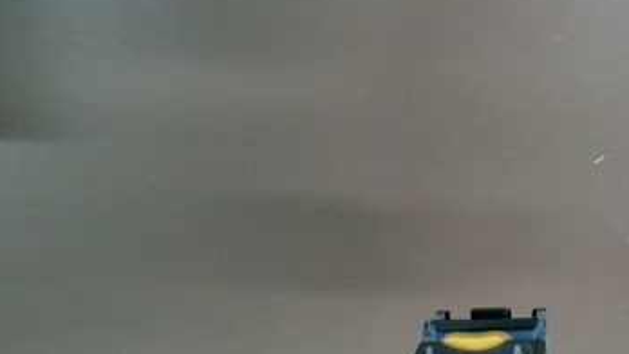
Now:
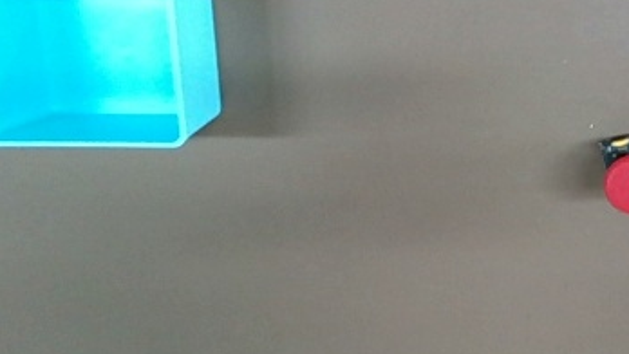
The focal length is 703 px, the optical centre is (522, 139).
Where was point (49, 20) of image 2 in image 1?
out of view
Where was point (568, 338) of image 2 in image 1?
out of view
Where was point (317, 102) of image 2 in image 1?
[83, 80]
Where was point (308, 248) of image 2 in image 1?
[75, 338]
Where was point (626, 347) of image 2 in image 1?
out of view
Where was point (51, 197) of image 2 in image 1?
out of view
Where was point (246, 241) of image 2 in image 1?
out of view
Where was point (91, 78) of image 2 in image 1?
out of view
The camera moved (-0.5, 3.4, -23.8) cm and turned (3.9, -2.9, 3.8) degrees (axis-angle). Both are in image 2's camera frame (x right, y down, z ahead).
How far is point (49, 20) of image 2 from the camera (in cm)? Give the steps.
Same point in image 1: out of view, so can't triangulate
Depth by eye: about 50.3 cm
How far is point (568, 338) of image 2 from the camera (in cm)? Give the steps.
Same point in image 1: out of view, so can't triangulate
Depth by eye: about 54.9 cm
